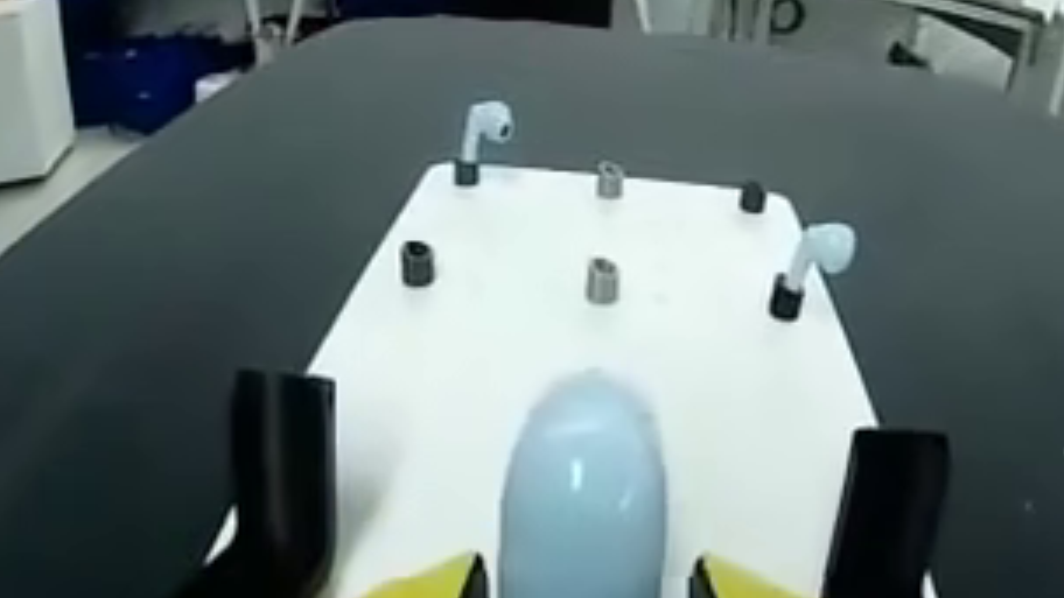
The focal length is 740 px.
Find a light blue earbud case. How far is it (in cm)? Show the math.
Location: (582, 505)
Opposite edges: (498, 547), (666, 547)
Size in pixels = 666 - 498 = 168 px
Physical size ≈ 2.2 cm
Depth = focal length · physical size / size in pixels = 740 · 2.2 / 168 = 9.7 cm
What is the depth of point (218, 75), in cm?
246.6
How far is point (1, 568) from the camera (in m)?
0.126
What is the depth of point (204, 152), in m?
0.345
